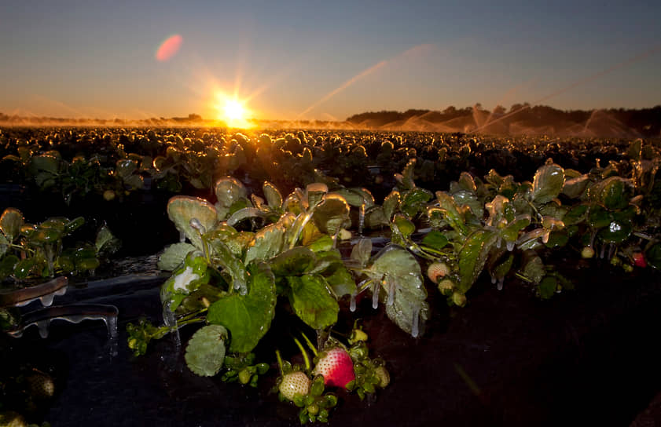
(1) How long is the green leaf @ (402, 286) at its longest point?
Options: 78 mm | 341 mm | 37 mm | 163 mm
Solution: 78 mm
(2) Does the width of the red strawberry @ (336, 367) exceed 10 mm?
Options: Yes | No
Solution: Yes
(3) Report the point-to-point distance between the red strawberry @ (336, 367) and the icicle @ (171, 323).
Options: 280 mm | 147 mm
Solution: 147 mm
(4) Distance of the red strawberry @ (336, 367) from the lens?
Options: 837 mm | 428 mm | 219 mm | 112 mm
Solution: 428 mm
